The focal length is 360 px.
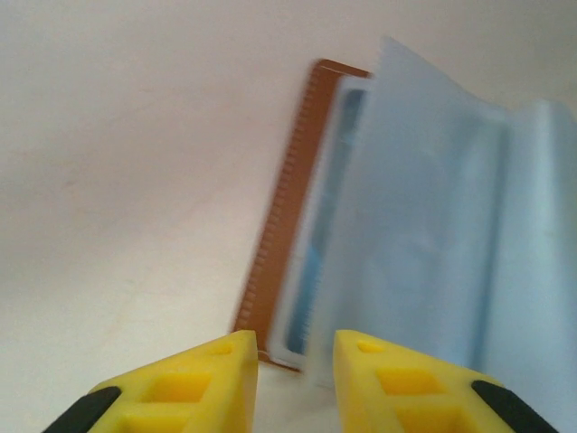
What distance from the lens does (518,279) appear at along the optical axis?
0.109 meters

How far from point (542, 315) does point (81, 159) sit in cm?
16.7

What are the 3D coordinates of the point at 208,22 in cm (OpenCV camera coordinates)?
(-3.2, -7.7, 14.0)

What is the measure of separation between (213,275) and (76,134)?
0.258 ft

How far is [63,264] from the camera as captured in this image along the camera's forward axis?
0.131m

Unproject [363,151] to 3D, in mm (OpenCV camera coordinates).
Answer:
(24, -21, 115)

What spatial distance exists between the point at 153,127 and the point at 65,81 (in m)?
0.044

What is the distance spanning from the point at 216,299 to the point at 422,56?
11.6cm

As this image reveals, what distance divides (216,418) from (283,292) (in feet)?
0.192

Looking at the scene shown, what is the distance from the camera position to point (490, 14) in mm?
131

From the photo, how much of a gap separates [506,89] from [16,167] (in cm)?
18.7

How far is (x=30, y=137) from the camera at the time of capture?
14.0 cm

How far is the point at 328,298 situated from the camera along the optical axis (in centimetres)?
10.5

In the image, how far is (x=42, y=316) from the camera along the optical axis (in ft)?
0.424

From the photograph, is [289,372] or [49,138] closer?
[289,372]

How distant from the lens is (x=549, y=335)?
0.342 feet

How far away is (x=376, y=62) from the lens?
5.01 inches

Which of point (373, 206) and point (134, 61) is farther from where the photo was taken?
point (134, 61)

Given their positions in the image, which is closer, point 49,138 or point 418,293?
point 418,293

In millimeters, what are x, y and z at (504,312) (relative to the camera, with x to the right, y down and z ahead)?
(67, 30, 109)

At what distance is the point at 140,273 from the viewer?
5.05 inches
